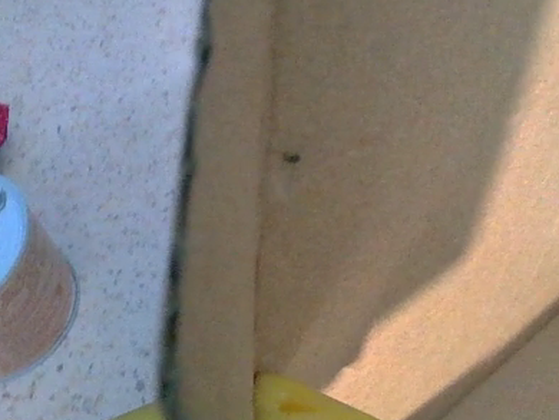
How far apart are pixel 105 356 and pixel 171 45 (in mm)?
214

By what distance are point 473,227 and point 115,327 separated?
183 mm

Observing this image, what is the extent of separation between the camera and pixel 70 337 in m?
0.254

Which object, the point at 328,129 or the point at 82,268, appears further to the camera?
the point at 82,268

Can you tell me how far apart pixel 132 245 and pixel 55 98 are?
0.130 meters

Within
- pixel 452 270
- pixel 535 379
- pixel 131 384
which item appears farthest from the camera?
pixel 131 384

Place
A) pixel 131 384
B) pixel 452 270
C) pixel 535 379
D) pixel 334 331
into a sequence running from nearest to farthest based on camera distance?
pixel 334 331 → pixel 452 270 → pixel 535 379 → pixel 131 384

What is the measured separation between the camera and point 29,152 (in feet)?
1.052

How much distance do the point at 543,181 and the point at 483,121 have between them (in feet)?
0.149

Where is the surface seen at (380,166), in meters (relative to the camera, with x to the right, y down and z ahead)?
(0.016, -0.007, 0.090)

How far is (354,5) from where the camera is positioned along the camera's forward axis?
0.069 metres

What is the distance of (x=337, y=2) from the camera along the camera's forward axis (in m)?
0.067

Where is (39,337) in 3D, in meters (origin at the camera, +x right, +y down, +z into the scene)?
(-0.105, 0.056, 0.237)

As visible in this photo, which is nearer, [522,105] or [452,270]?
[522,105]

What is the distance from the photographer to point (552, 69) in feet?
0.365

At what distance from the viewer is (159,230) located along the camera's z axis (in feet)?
0.938

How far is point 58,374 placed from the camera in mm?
244

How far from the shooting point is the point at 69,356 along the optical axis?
0.249m

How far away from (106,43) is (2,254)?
0.695 ft

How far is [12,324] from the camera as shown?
21.9cm

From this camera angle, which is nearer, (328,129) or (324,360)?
(328,129)

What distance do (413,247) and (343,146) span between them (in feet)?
0.130

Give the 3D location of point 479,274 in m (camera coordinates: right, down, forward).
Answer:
(0.051, 0.016, 0.146)
